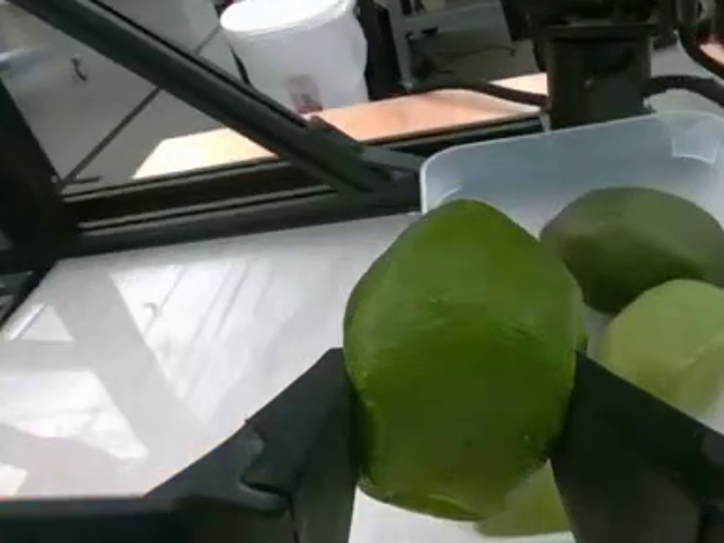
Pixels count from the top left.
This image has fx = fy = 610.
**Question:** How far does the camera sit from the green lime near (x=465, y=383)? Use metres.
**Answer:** 0.087 meters, roughly.

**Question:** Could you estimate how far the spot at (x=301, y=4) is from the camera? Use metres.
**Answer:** It's roughly 1.986 meters from the lens.

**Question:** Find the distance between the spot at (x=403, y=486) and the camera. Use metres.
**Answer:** Depth: 0.094 meters.

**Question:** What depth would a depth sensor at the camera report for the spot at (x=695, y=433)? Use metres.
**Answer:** About 0.072 meters.

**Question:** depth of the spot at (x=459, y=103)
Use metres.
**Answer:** I'd estimate 0.484 meters.

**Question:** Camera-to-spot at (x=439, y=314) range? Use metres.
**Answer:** The depth is 0.086 meters.

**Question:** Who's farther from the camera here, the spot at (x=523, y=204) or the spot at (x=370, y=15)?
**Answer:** My answer is the spot at (x=370, y=15).

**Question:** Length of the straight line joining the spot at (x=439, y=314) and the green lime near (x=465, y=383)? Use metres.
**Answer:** About 0.011 meters apart.

